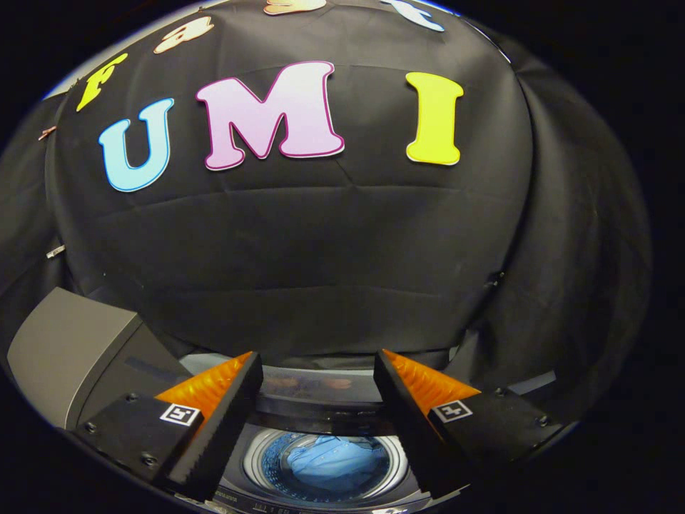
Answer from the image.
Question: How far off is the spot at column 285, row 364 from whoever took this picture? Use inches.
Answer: I'd estimate 34.3 in.

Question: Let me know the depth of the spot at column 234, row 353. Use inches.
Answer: The spot at column 234, row 353 sits about 33.4 in away.

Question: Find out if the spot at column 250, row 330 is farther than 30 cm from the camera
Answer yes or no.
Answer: yes

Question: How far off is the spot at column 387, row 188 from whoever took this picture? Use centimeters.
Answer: Approximately 56.7 cm.

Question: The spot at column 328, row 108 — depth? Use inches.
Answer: About 17.7 in.

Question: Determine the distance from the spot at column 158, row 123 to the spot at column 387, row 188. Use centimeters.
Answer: It's about 69.0 cm.

